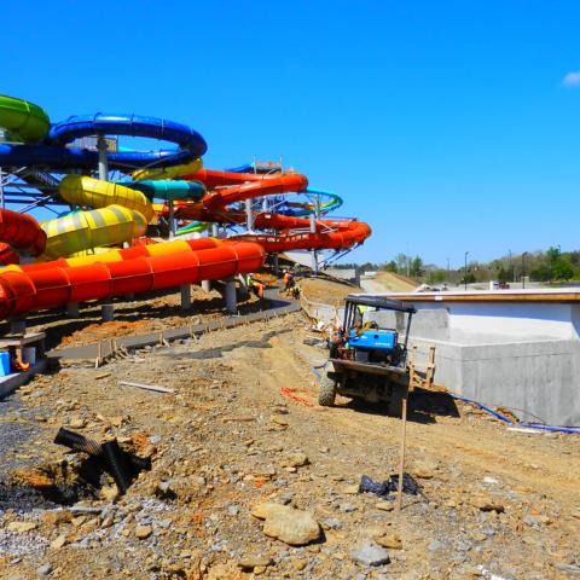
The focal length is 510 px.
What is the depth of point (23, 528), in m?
5.891
